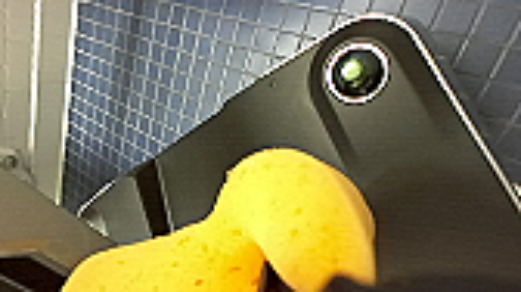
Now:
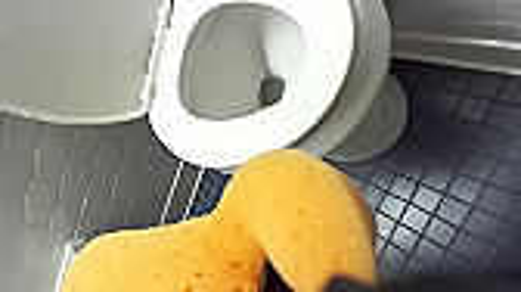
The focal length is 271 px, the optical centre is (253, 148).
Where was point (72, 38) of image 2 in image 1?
out of view
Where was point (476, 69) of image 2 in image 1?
out of view
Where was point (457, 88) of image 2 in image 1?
out of view
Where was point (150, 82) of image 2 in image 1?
out of view
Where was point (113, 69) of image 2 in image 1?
out of view
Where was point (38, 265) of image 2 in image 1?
out of view
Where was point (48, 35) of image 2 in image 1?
out of view
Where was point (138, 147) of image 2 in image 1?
out of view
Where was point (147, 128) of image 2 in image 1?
out of view
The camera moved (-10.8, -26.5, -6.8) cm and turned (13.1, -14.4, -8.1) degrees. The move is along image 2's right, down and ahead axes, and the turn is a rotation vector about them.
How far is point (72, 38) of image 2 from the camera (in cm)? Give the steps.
Same point in image 1: out of view, so can't triangulate
Depth by eye ≈ 50.8 cm
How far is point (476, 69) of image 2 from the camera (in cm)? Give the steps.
Same point in image 1: out of view, so can't triangulate
Depth by eye ≈ 56.2 cm
